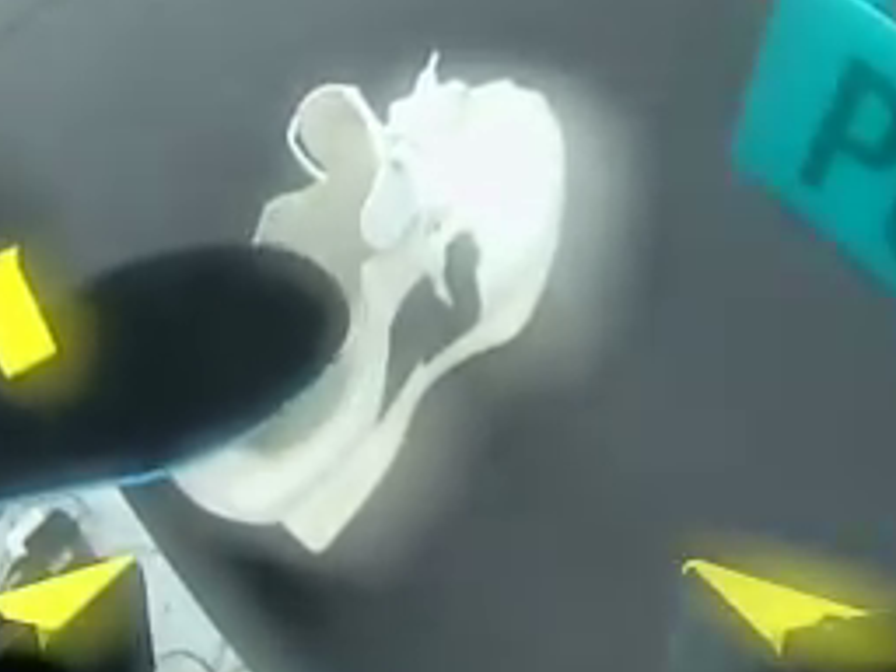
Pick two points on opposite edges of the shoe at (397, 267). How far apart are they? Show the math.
Physical size ≈ 24.9 cm
Endpoints: (307, 545), (458, 83)
Size in the image = √((458 − 307)² + (545 − 83)²) = 486 px
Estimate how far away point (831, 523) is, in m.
0.327
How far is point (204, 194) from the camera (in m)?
0.476
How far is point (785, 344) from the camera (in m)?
0.374
